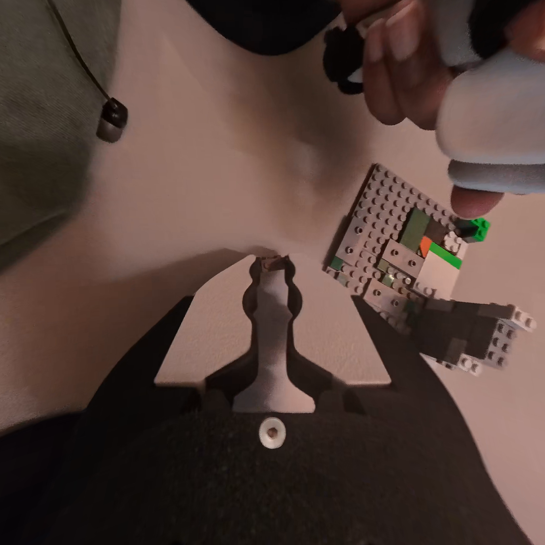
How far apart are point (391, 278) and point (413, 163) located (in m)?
0.093

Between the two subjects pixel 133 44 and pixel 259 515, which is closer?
pixel 259 515

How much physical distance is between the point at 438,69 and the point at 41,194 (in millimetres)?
178

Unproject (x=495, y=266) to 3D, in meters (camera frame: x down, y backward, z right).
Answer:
(-0.005, -0.192, 0.187)

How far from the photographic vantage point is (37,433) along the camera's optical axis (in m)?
0.115

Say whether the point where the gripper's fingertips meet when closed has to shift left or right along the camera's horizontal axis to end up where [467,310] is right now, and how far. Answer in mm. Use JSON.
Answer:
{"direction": "right", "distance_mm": 120}

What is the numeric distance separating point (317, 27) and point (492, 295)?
0.246m

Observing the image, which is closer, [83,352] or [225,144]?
[83,352]

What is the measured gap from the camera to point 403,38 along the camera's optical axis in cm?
8.5

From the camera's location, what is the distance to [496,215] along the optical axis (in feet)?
0.638

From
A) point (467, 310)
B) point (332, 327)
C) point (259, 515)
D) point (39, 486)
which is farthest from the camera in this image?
point (467, 310)

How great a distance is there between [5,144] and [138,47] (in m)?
0.108

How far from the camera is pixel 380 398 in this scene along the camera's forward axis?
0.196 feet

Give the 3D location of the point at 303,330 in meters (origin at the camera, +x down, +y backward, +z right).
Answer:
(0.020, -0.079, 0.011)

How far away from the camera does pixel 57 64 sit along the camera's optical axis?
0.316ft

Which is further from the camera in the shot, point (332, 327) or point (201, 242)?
point (201, 242)

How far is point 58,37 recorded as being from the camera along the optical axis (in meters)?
0.095

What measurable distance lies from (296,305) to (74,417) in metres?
0.136

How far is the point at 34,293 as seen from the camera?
12.5 cm

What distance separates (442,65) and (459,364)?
145 mm

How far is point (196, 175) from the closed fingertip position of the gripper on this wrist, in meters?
0.073

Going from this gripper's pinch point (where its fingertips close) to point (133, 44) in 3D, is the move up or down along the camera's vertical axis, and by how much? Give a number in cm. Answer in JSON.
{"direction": "up", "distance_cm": 13.3}

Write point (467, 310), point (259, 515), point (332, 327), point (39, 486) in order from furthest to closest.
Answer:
point (467, 310) → point (39, 486) → point (332, 327) → point (259, 515)

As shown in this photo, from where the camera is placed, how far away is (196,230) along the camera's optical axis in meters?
0.145

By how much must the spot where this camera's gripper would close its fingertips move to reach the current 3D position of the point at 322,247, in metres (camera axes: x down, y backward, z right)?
(-0.010, -0.017, 0.035)

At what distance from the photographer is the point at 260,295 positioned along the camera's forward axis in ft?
0.493

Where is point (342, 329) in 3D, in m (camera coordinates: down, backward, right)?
(0.020, -0.080, 0.024)
